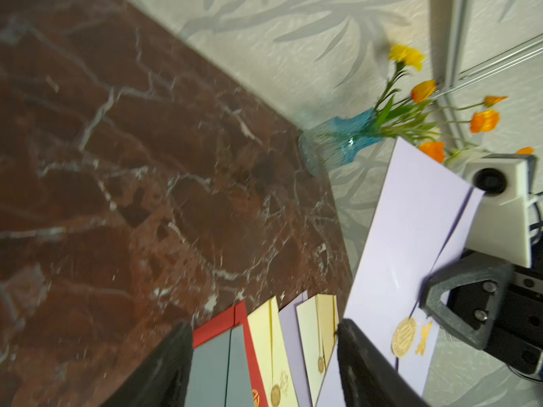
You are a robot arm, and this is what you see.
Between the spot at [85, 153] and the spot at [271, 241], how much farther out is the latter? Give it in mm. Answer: about 207 mm
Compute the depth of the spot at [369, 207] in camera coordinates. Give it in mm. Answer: about 799 mm
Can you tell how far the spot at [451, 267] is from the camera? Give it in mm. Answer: about 170 mm
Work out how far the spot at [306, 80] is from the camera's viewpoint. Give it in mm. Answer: about 567 mm
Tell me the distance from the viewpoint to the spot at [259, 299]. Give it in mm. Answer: about 348 mm
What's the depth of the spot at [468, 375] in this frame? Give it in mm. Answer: about 628 mm
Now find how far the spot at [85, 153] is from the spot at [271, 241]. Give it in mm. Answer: about 289 mm
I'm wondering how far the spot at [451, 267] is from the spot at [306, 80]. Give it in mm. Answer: about 518 mm
